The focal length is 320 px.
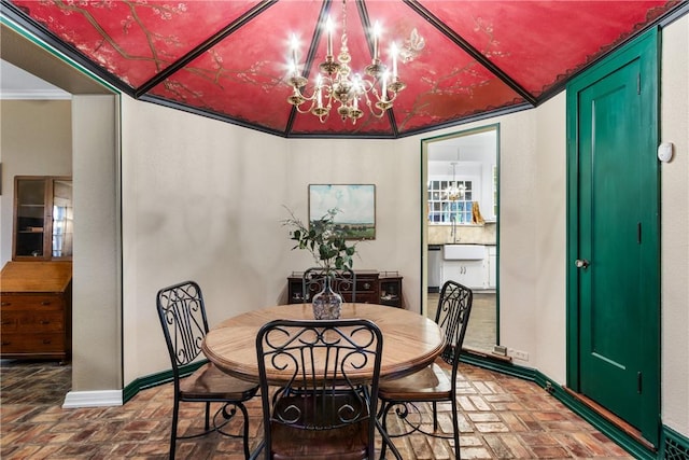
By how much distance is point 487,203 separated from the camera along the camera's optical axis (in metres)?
6.93

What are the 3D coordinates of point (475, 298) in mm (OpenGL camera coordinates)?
(2475, -1304, -6043)

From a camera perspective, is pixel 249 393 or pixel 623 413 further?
pixel 623 413

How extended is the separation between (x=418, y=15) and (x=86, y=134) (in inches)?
104

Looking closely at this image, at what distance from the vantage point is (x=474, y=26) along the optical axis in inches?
90.4

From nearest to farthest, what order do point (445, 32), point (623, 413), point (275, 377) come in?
point (275, 377) → point (623, 413) → point (445, 32)

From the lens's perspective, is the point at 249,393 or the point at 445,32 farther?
the point at 445,32

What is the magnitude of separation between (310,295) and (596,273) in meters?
2.53

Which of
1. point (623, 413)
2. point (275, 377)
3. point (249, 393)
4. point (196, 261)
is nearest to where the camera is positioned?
point (275, 377)

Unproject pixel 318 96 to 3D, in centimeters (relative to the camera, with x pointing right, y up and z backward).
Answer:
(-17, 84, -202)

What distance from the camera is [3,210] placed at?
3.43 metres

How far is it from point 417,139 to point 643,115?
6.64ft

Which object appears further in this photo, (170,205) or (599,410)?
(170,205)

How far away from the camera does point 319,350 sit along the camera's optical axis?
1.45 m

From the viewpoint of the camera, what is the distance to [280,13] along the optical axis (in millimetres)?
2330

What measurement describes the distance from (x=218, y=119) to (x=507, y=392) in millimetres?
3557

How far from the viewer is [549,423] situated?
2.15 m

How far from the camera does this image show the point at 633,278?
190 centimetres

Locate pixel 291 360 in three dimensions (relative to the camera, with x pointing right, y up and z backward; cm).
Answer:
(-22, -54, -133)

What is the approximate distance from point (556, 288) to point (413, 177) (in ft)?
5.81

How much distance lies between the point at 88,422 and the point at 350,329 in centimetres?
198

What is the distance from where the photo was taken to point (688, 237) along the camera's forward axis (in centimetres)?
160

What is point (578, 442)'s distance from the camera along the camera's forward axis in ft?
6.41
